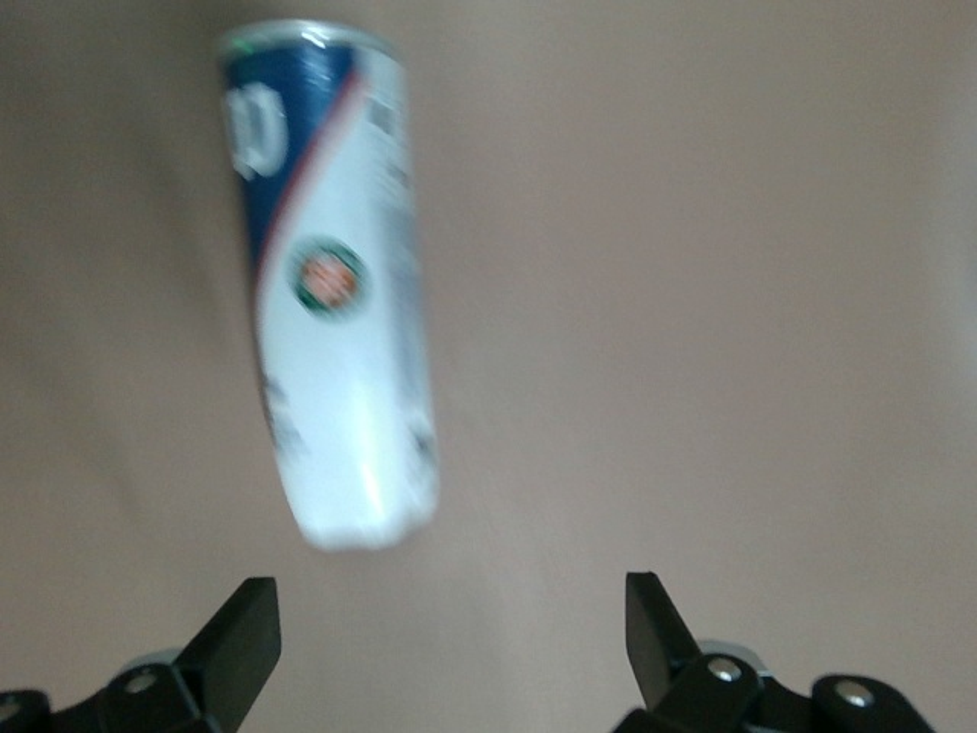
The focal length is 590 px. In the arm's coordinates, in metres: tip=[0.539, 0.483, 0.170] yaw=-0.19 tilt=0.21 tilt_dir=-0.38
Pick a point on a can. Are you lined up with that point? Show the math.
Can: pixel (313, 100)
Going straight down, the gripper lands at: (407, 432)
Error right in the picture ≈ -0.037 m
Error up in the picture ≈ 0.154 m
Picture right, in the arm's axes = (cos(yaw), sin(yaw)) = (cos(-0.19), sin(-0.19)) = (0.982, -0.189)
Picture up, in the arm's axes = (-sin(yaw), cos(yaw)) = (0.189, 0.982)
Move = error right × picture right + error up × picture up = -0.037 × (0.982, -0.189) + 0.154 × (0.189, 0.982) = (-0.007, 0.158) m
New position = tip + move = (0.539, 0.483) + (-0.007, 0.158) = (0.532, 0.641) m
Distance to move = √((-0.007)² + 0.158²) = 0.158 m
Lined up (within 0.02 m)? 0.158 ≥ 0.02, so no
